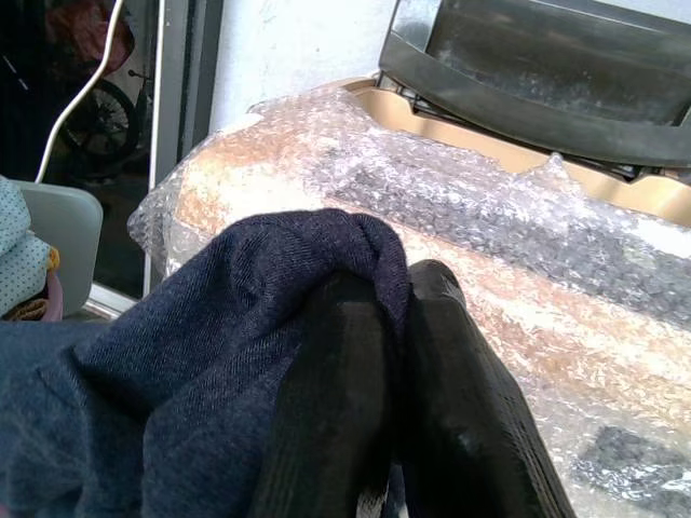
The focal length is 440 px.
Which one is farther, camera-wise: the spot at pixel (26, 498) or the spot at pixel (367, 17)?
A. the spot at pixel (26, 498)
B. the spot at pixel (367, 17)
B
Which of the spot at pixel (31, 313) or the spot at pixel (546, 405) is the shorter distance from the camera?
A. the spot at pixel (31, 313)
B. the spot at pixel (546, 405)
B
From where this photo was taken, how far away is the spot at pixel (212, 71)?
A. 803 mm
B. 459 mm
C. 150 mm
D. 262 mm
A
